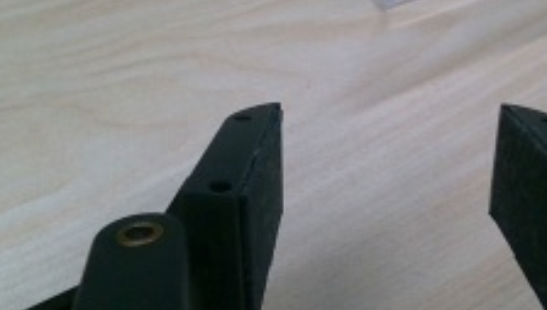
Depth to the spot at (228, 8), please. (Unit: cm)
Somewhere near 18.0 centimeters.
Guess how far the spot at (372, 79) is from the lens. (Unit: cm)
Maybe 16.6 centimeters.
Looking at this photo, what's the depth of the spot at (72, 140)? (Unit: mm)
The depth is 155 millimeters.
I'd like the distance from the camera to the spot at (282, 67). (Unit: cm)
16.8 centimeters from the camera.
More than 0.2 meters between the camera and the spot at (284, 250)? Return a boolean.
False
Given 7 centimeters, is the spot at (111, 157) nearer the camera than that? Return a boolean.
False
